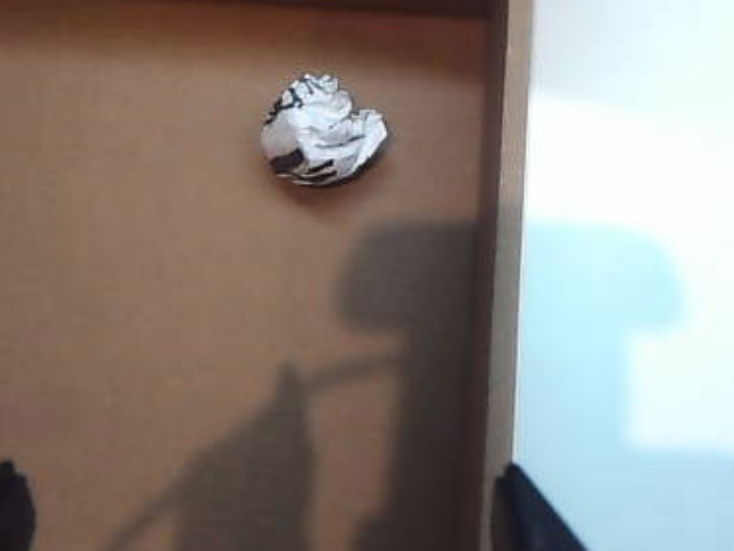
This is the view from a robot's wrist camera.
**Question:** Report the distance the whitish paper ball lies ahead of the fingertips along the gripper's heading.
A) 0.134 m
B) 0.267 m
C) 0.067 m
D) 0.533 m
**Answer:** A

**Question:** Follow the gripper's pointing line: does it get within 0.02 m of the whitish paper ball?
A) No
B) Yes
**Answer:** A

